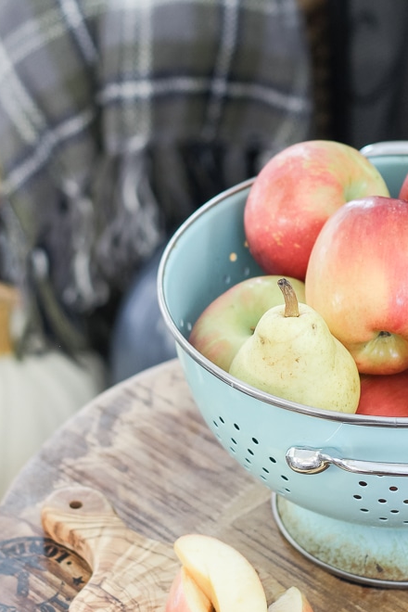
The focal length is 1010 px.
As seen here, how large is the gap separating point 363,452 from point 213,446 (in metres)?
0.26

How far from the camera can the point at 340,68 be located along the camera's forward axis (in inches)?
60.1

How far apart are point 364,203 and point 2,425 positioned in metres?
0.82

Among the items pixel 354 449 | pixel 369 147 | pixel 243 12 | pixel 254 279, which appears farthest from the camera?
pixel 243 12

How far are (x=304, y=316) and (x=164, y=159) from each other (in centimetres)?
87

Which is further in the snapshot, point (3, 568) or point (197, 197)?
point (197, 197)

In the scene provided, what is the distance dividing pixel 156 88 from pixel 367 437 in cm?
90

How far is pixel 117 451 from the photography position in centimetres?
78

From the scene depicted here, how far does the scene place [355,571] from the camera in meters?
0.65

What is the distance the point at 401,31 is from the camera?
1.43 metres

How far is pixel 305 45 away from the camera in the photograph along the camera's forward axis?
1.40 meters

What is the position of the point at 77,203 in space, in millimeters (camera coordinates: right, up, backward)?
(-171, 139, -1371)

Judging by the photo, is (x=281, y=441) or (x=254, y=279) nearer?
(x=281, y=441)

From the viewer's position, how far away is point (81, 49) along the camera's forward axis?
4.41 feet

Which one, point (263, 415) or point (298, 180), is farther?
point (298, 180)

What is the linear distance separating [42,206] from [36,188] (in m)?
0.02

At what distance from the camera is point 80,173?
1.36m

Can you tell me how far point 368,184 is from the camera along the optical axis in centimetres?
69

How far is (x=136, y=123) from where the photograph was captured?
4.44 ft

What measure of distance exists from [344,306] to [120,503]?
0.80 ft

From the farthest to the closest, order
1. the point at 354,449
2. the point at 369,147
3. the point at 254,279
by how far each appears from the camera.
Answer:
the point at 369,147
the point at 254,279
the point at 354,449

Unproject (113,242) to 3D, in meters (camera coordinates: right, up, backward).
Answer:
(-0.13, 0.09, -1.43)

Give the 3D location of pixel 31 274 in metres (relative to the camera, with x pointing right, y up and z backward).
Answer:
(-0.23, 0.04, -1.38)
